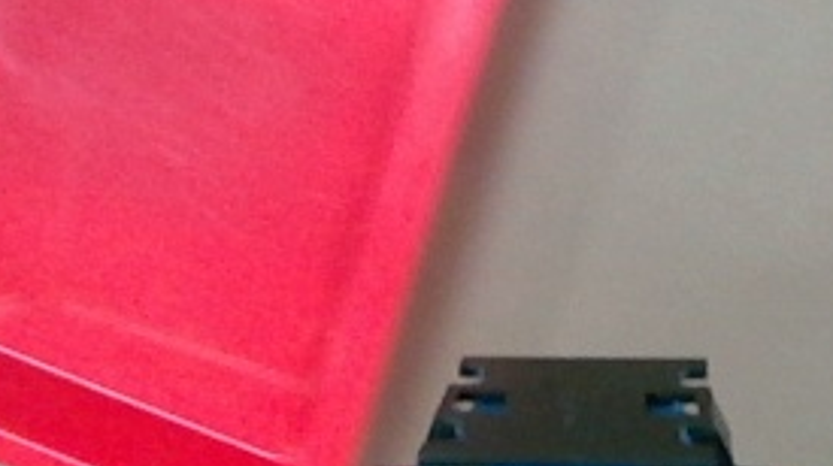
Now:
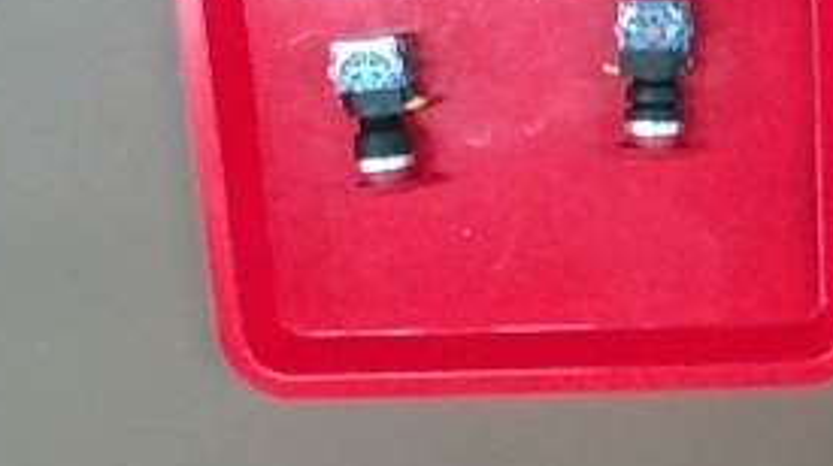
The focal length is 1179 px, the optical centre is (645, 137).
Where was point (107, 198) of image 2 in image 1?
out of view
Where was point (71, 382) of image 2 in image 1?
out of view
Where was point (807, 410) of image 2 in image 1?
out of view
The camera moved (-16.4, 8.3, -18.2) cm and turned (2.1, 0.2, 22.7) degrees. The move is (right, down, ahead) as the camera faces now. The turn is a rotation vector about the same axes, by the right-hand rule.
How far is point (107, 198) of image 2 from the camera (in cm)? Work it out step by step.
Match in image 1: out of view, so can't triangulate
Estimated depth ≈ 62.0 cm
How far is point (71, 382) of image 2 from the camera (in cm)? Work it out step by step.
Match in image 1: out of view, so can't triangulate
Estimated depth ≈ 64.0 cm
